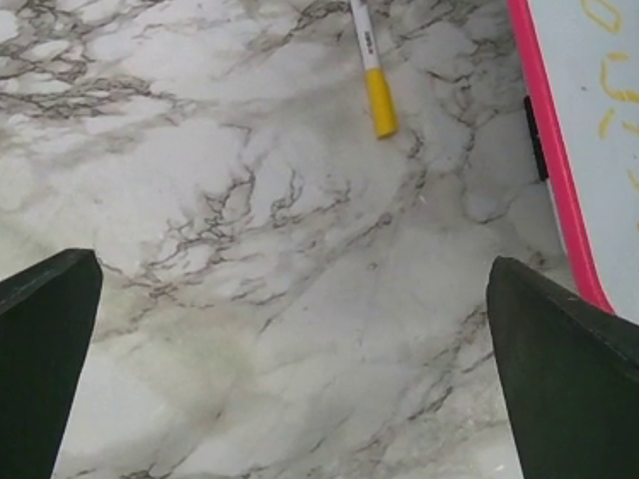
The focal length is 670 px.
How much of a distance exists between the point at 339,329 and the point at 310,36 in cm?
17.6

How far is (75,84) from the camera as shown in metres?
0.37

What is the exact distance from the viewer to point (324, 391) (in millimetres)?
363

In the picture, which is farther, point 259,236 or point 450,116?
point 450,116

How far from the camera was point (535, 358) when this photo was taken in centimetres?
12.4

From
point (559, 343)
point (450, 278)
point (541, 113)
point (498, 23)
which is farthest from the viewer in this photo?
point (498, 23)

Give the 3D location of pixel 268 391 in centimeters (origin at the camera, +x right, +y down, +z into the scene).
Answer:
(-2.7, 7.9, 35.8)

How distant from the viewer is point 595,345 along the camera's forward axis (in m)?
0.10

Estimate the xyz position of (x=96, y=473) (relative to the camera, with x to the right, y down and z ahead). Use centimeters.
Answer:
(-11.0, 11.5, 33.6)

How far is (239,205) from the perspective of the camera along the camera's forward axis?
14.71 inches

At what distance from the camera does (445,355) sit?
37.8cm

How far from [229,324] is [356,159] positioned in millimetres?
120

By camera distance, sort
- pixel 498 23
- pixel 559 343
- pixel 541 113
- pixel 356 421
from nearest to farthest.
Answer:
pixel 559 343 → pixel 541 113 → pixel 356 421 → pixel 498 23

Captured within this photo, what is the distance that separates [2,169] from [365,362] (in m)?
0.22

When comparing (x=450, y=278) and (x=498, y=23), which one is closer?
(x=450, y=278)

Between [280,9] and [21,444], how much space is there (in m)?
0.34

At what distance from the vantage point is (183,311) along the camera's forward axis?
1.174ft

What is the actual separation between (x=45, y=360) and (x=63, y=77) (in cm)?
29.0

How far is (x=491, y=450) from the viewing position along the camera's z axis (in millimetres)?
373

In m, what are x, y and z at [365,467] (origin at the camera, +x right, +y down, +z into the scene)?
(0.024, 0.119, 0.359)

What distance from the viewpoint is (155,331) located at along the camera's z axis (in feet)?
1.16

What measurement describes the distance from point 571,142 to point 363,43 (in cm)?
19.5

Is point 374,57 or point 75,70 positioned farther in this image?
point 374,57
